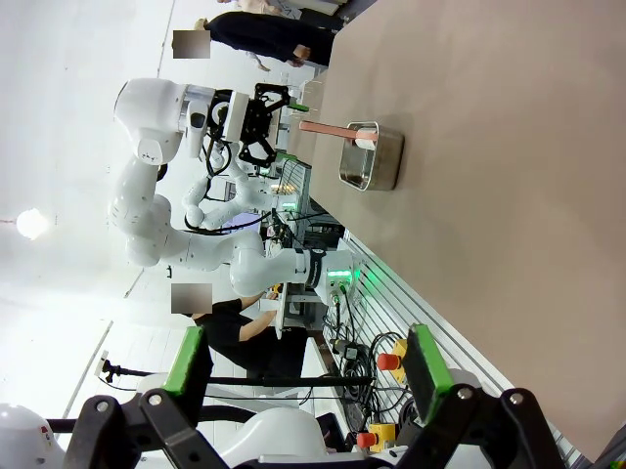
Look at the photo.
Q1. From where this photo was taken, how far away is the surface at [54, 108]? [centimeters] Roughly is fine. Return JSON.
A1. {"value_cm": 346}

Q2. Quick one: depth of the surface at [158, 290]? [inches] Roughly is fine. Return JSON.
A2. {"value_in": 182}

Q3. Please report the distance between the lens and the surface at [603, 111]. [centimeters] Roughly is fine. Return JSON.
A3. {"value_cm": 23}

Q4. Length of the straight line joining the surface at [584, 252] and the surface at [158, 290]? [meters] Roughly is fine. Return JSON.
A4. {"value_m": 5.05}

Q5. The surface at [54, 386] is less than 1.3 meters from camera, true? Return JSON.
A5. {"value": false}

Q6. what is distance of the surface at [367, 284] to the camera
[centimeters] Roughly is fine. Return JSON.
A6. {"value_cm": 106}

